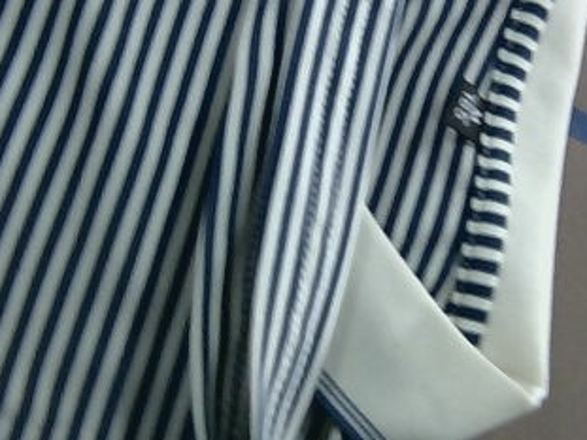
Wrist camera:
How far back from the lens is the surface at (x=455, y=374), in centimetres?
21.9 centimetres

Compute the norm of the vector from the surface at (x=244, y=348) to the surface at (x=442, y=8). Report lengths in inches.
4.4 inches

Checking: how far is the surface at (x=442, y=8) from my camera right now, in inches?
9.6 inches

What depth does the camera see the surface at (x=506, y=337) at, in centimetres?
22.7 centimetres

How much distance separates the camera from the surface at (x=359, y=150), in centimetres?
22.1 centimetres

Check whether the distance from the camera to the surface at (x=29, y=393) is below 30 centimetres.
Yes

